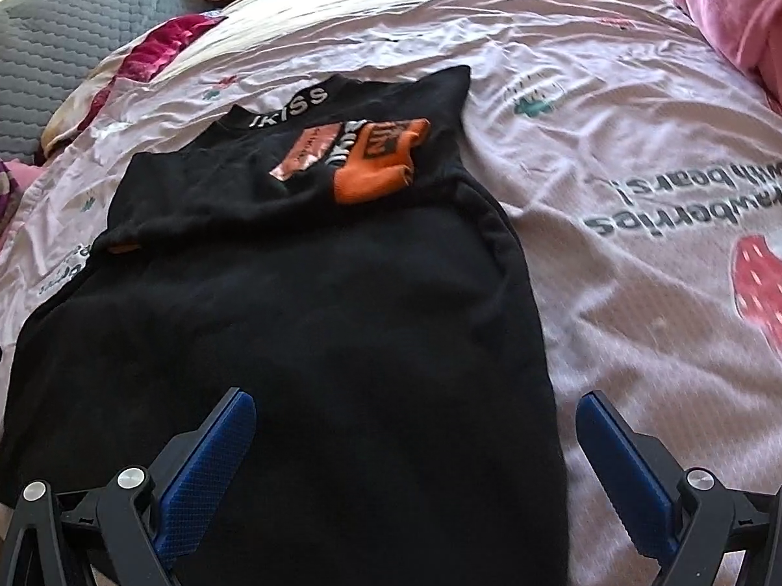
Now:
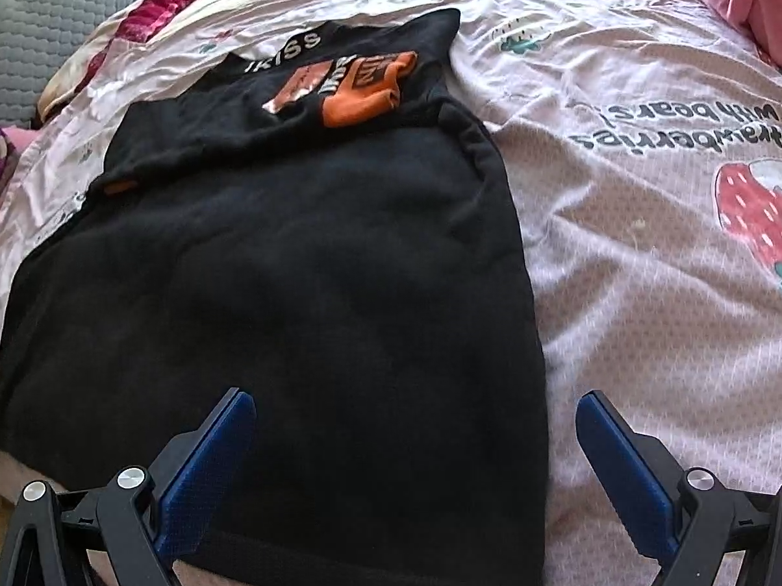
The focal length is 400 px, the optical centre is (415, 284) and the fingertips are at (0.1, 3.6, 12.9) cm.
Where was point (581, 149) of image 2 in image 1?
[603, 240]
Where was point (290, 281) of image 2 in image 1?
[307, 387]
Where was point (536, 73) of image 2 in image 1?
[552, 140]
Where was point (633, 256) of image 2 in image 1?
[654, 360]
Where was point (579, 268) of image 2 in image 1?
[602, 376]
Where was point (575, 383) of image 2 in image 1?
[596, 494]
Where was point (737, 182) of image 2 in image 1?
[752, 256]
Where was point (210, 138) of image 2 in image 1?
[217, 207]
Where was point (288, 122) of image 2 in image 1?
[298, 197]
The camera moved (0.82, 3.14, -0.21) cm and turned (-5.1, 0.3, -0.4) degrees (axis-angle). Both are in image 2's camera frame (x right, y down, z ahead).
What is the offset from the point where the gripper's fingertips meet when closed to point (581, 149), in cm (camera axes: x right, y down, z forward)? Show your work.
Match in image 1: (603, 240)
Lens distortion: too large to triangulate
Depth by eye ≈ 17.6 cm
Right of the camera ≈ 8.1 cm
Down from the camera ≈ -6.6 cm
Offset = (right, down, depth) - fingertips = (8.1, -6.6, 17.6) - (0.1, 3.6, 12.9) = (8.0, -10.2, 4.7) cm
Is that point where the fingertips would close? no
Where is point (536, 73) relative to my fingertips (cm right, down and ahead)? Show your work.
Match in image 1: (552, 140)
Lens distortion: too large to triangulate
Depth by eye ≈ 26.2 cm
Right of the camera ≈ 9.2 cm
Down from the camera ≈ -16.0 cm
Offset = (right, down, depth) - fingertips = (9.2, -16.0, 26.2) - (0.1, 3.6, 12.9) = (9.1, -19.6, 13.3) cm
Is that point where the fingertips would close? no
